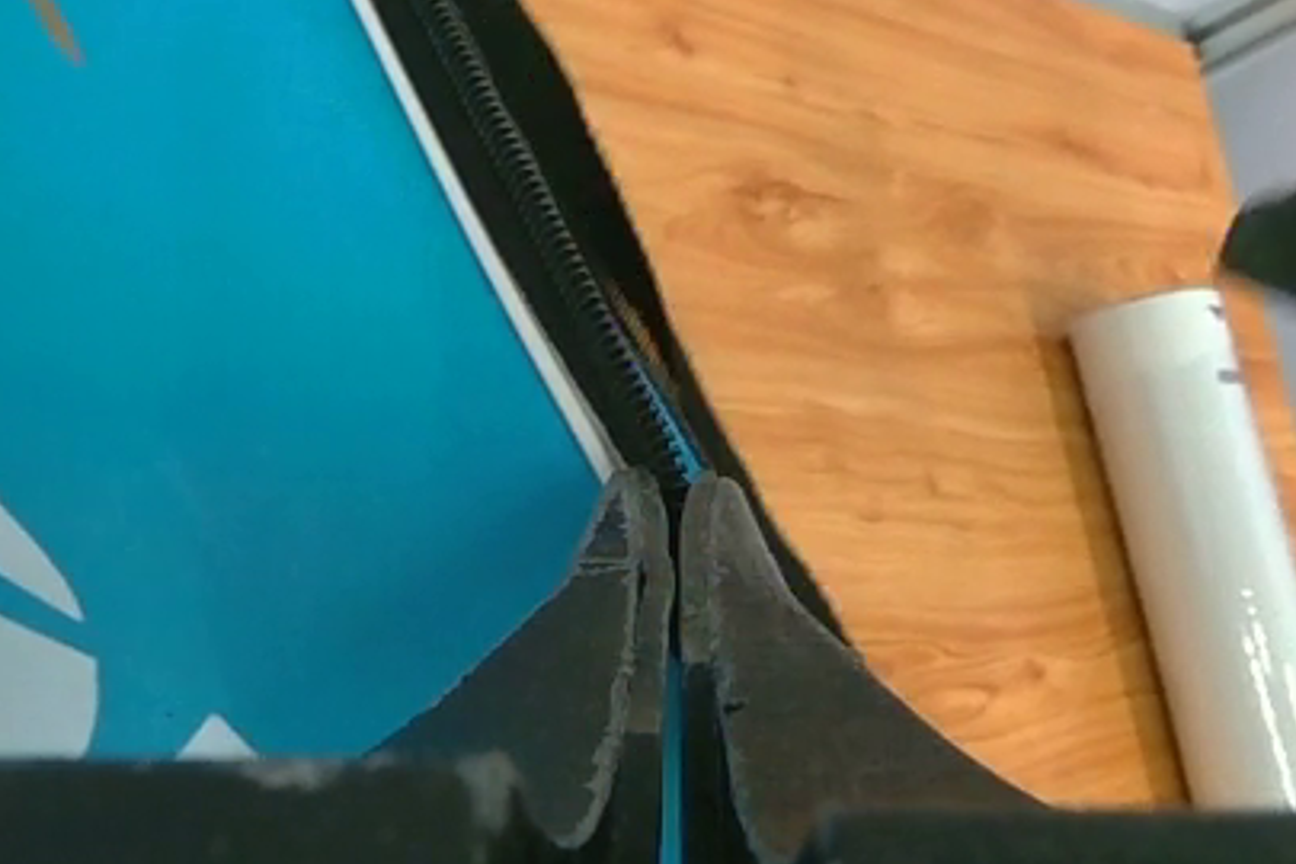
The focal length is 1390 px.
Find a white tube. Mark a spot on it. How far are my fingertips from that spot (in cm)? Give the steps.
Where the fingertips would meet: at (674, 504), depth ≈ 14.9 cm
White tube: at (1252, 699), depth ≈ 54.7 cm
Forward = object depth - fingertip depth = 54.7 - 14.9 = 39.8 cm
Right of the fingertips ≈ 22.6 cm
Down from the fingertips ≈ 12.4 cm
Distance = sqrt(forward^2 + right^2 + down^2) = sqrt(39.8^2 + 22.6^2 + 12.4^2) = 47.4 cm
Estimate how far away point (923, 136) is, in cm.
60.3
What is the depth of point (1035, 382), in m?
0.596
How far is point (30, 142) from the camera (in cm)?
18.5
